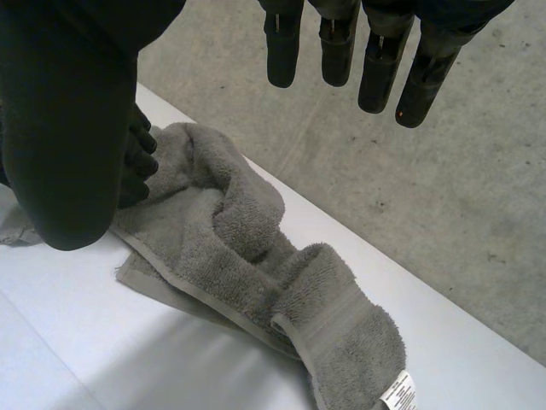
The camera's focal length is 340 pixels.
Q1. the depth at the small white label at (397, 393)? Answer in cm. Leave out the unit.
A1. 28.3

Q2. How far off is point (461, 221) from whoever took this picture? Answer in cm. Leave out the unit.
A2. 58.5

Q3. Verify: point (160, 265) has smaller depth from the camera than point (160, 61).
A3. yes

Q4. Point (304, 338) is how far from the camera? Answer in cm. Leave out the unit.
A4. 26.8

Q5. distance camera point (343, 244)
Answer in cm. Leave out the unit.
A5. 60.2

